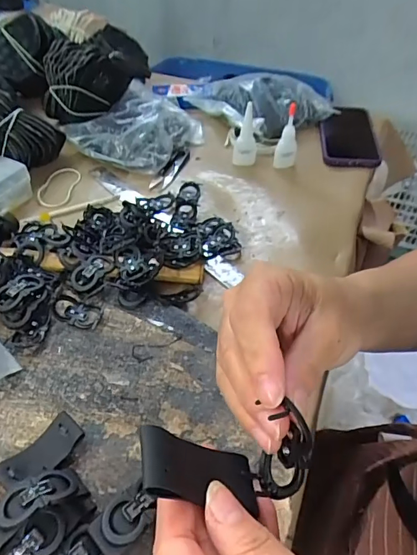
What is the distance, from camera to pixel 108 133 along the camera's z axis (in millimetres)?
566

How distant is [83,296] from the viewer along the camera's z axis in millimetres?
409

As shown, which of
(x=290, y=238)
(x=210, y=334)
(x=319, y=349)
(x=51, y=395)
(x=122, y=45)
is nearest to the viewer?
(x=319, y=349)

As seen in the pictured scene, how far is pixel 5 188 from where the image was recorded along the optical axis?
0.482m

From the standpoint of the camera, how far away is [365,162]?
23.09 inches

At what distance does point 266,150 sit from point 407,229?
3.011 feet

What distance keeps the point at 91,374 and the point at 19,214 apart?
0.249 m

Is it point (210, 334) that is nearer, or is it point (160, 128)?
point (210, 334)

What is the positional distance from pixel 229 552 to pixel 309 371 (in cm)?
8.2

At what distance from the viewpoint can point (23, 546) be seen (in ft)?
0.833

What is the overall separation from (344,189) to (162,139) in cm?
24.4

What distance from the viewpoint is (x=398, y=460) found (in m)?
0.392

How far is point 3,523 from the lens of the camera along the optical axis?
25.2 centimetres

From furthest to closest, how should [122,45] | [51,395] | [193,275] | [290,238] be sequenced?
1. [122,45]
2. [290,238]
3. [193,275]
4. [51,395]

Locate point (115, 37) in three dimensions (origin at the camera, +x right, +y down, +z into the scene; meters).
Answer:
(-0.132, -0.338, 0.622)

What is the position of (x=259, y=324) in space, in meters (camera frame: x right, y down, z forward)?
(0.022, 0.020, 0.191)

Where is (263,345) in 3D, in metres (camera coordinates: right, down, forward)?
(0.023, 0.029, 0.187)

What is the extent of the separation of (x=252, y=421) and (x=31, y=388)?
0.724 ft

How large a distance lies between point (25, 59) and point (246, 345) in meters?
0.576

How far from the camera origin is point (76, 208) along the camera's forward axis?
507 mm

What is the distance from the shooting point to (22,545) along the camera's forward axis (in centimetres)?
25.4

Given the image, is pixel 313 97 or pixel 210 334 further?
pixel 313 97

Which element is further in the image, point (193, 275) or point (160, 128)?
point (160, 128)
